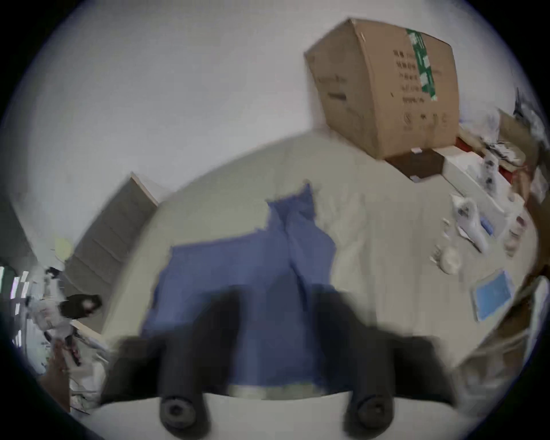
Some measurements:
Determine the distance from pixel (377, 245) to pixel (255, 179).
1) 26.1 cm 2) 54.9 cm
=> 2
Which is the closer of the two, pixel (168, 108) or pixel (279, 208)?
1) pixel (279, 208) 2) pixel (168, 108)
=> 1
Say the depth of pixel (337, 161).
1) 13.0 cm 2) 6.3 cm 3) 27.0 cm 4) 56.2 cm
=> 4
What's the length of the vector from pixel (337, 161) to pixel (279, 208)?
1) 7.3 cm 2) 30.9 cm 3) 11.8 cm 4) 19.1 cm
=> 2
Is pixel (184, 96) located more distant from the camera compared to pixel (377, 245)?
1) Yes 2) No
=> 1
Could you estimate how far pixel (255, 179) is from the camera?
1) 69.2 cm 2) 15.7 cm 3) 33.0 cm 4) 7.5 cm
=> 1
